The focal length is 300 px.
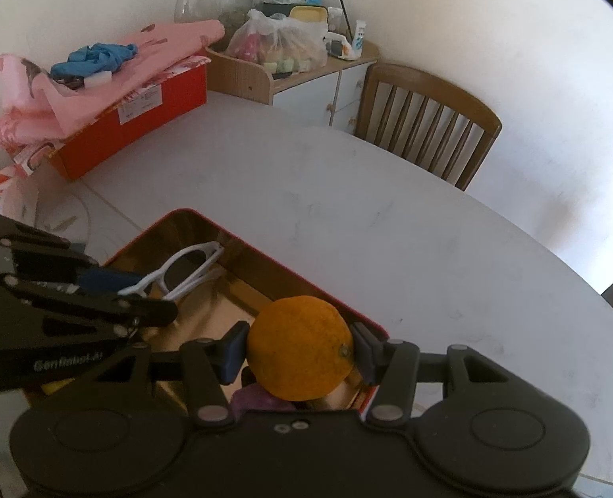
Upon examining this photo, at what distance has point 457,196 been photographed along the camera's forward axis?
0.375m

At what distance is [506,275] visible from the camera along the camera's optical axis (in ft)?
0.969

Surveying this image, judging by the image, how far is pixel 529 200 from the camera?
2.766ft

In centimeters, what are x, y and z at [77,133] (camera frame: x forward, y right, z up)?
(20.3, -21.7, 11.3)

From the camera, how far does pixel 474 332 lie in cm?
24.3

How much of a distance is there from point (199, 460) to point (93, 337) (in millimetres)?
76

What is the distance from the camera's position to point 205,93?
1.502 ft

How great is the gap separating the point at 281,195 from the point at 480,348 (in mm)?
264

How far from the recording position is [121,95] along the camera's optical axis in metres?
0.236

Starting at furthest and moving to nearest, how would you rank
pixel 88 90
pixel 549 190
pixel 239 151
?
1. pixel 549 190
2. pixel 239 151
3. pixel 88 90

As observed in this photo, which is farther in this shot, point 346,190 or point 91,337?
point 346,190

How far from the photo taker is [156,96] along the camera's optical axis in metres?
0.366

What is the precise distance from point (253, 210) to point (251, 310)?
0.119 m

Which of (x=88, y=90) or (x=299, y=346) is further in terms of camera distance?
(x=88, y=90)

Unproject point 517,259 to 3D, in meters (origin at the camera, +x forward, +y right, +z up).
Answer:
(0.314, 0.274, -0.012)

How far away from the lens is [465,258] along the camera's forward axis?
30.2cm

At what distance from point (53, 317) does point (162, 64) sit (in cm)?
33.9
